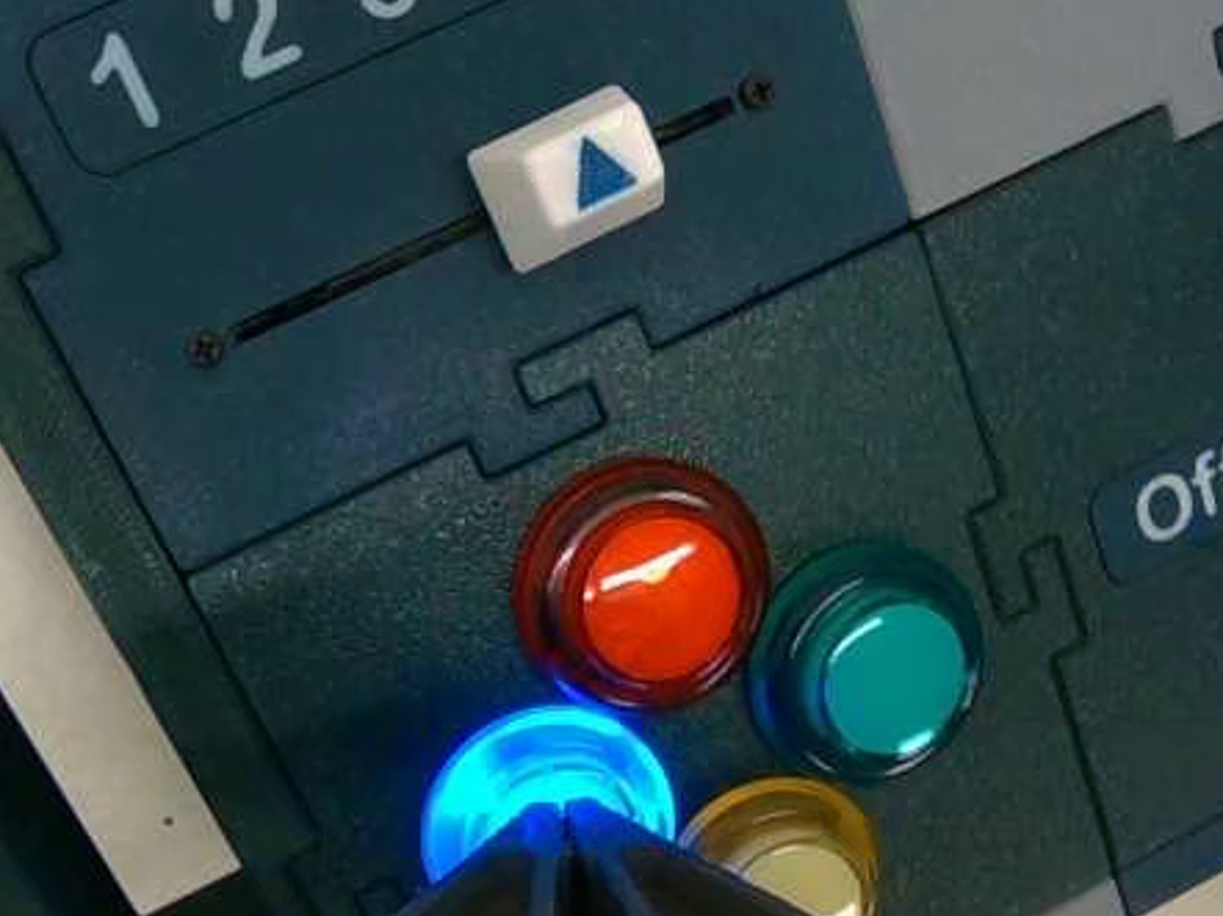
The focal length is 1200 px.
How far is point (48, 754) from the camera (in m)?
0.228
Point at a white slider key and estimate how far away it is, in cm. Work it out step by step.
Location: (565, 175)
Edges: (490, 218), (653, 136)
Span in the image = √((653 − 490)² + (218 − 136)²) = 182 px
Real span ≈ 1.9 cm
Distance from the camera = focal length × real span ÷ span in the image = 1200 × 1.9 ÷ 182 = 12.5 cm
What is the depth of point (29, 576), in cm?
22.0
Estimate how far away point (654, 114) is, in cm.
13.8
